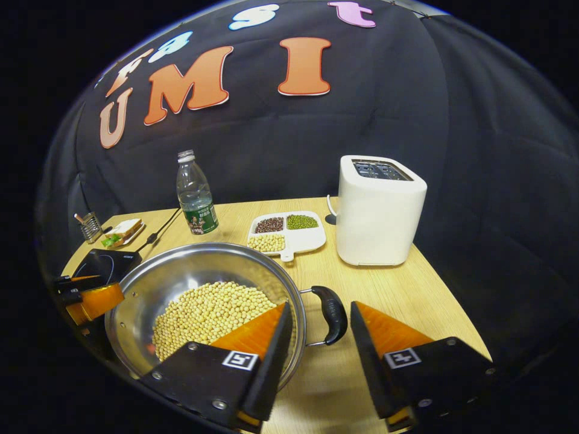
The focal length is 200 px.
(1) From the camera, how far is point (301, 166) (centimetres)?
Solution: 61.0
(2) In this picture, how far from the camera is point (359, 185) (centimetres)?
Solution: 22.5
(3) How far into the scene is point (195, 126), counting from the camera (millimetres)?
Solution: 523
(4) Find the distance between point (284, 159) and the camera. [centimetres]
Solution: 59.7
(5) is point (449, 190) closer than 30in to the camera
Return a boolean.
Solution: True
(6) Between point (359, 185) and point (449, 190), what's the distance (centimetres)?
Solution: 54.7
